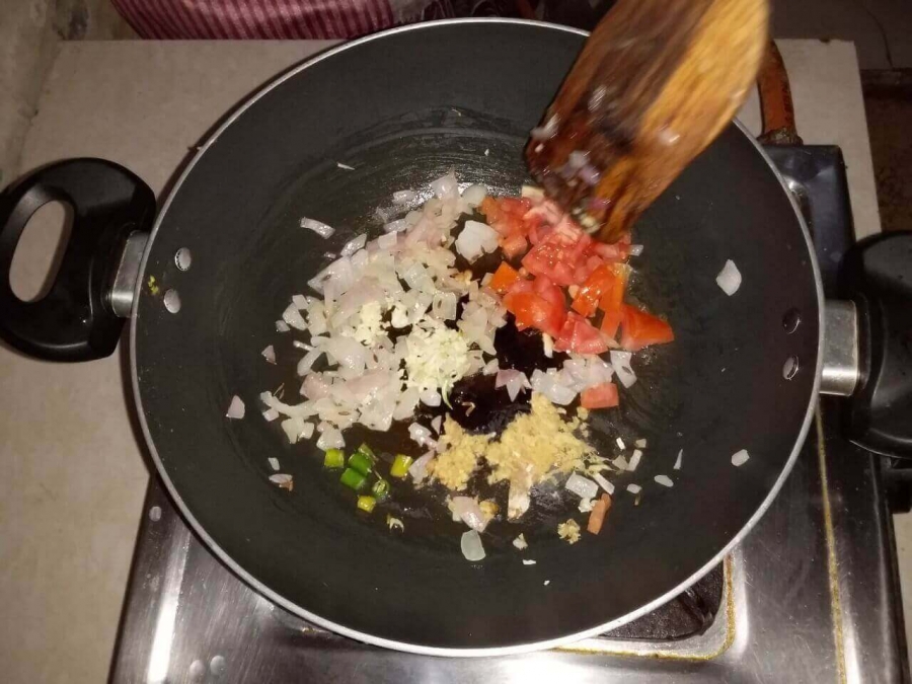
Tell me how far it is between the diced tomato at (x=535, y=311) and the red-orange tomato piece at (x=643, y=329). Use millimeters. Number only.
46
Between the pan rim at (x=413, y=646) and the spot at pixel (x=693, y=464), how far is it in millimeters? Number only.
134
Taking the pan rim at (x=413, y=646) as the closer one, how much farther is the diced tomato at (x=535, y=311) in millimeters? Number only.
84
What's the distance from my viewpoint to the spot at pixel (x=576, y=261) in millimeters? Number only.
363
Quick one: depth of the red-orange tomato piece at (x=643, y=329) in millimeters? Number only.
357
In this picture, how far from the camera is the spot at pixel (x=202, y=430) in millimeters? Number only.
325
